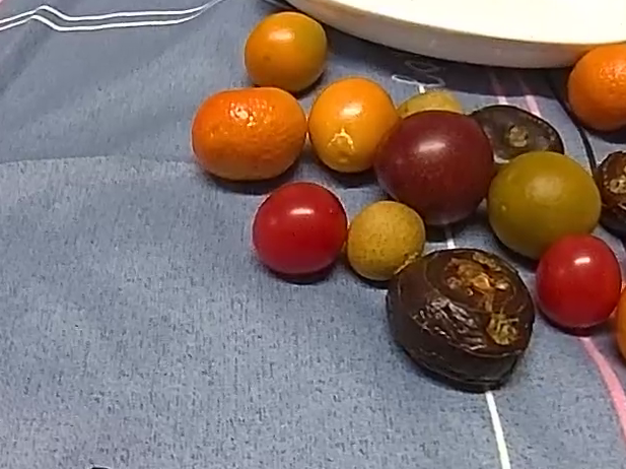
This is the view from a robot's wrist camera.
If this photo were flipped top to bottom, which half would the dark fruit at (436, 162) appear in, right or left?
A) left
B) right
B
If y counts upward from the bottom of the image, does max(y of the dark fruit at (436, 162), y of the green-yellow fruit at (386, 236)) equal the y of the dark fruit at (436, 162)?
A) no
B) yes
B
